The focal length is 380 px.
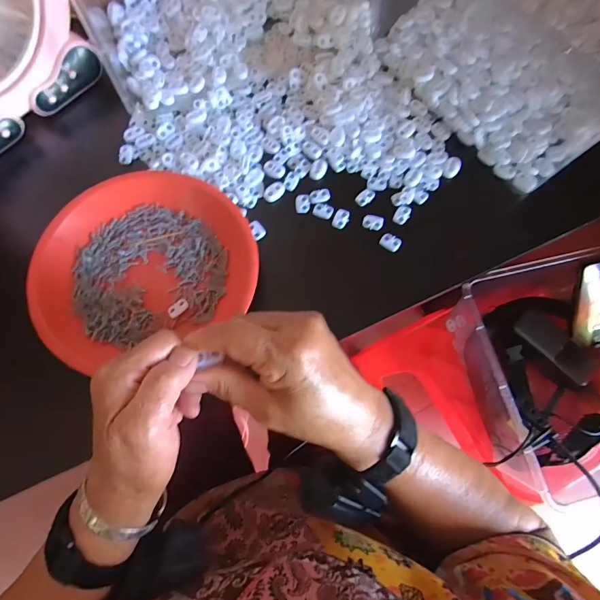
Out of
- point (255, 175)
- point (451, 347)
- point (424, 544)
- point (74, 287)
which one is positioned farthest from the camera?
point (451, 347)

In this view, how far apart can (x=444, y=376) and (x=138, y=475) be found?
0.532 m

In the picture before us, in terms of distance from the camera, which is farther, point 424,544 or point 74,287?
point 74,287

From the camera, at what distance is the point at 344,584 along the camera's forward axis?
222 millimetres

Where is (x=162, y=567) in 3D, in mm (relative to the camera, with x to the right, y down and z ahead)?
(-89, 173, 244)

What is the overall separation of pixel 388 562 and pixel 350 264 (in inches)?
17.62

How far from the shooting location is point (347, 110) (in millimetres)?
401

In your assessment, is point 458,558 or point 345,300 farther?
point 345,300

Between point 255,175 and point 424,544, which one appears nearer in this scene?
point 424,544

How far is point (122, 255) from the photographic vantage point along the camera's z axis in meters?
0.360

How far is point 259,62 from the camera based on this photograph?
1.414 feet

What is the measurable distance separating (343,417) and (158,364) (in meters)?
0.120

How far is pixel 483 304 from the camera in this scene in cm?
64.1

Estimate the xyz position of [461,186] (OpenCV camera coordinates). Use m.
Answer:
(0.215, -0.152, 0.502)

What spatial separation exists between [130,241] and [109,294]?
5.6 cm

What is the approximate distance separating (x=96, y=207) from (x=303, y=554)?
1.121 feet

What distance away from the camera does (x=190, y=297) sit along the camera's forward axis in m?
0.350

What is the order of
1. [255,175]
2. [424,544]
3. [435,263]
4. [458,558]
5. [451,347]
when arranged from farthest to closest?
[451,347]
[435,263]
[255,175]
[424,544]
[458,558]

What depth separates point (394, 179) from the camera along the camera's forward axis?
392mm

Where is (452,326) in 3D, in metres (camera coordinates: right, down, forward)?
(0.252, 0.043, 0.623)

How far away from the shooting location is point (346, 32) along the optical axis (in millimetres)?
421

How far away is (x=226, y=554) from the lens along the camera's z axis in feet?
0.968

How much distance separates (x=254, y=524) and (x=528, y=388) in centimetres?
50.2
